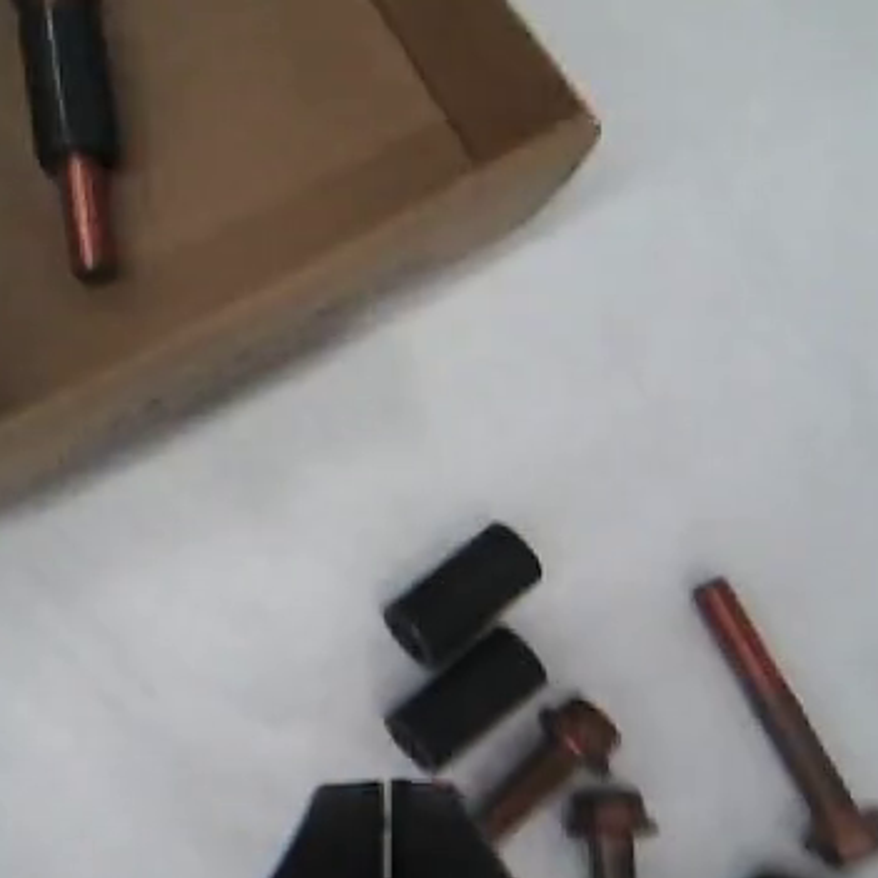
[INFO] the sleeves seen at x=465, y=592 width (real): 0.02 meters
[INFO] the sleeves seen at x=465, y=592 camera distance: 0.28 meters
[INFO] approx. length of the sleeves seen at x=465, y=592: 0.04 meters
